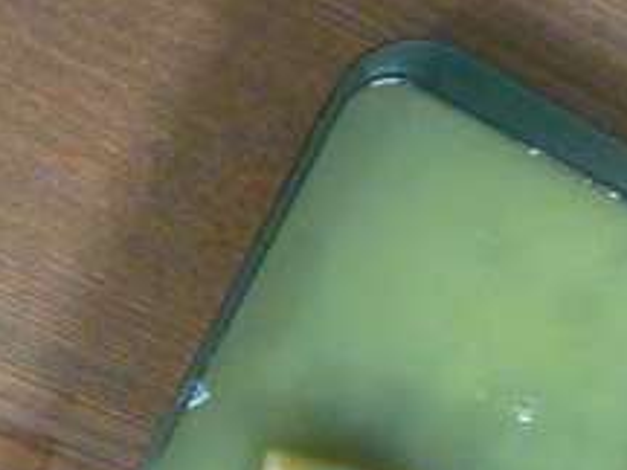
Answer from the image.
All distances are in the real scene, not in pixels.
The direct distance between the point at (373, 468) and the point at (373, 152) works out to 10 cm.
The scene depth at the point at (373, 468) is 31 cm.
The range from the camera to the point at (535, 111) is 28 cm.
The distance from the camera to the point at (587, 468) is 32 cm.
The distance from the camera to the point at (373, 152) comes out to 30 cm.
